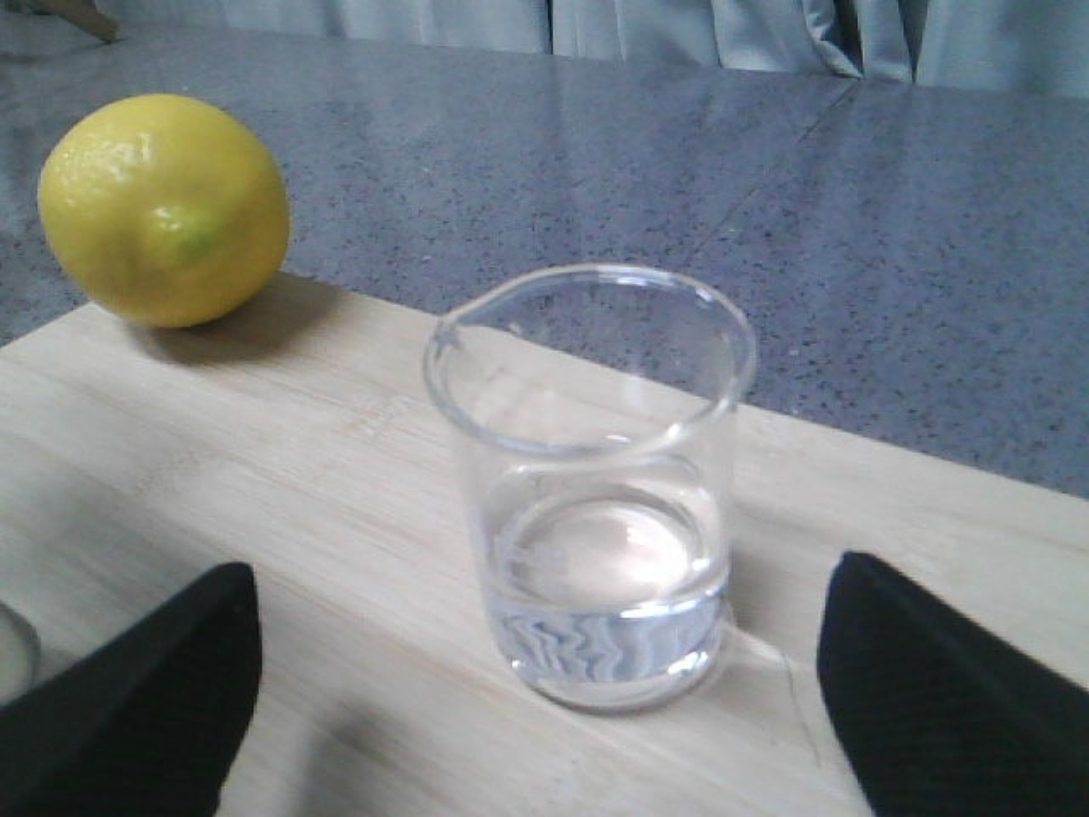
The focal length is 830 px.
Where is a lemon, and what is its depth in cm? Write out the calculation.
Pixel: (160, 194)
Edge pixels: (83, 291), (245, 128)
Apparent size = sqrt((245 - 83)**2 + (291 - 128)**2) = 230 px
Real size ~ 6.2 cm
Distance from the camera = focal length * real size / apparent size = 830 * 6.2 / 230 = 22.4 cm
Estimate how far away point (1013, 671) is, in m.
0.08
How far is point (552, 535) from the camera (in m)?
0.16
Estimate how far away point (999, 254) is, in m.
0.29
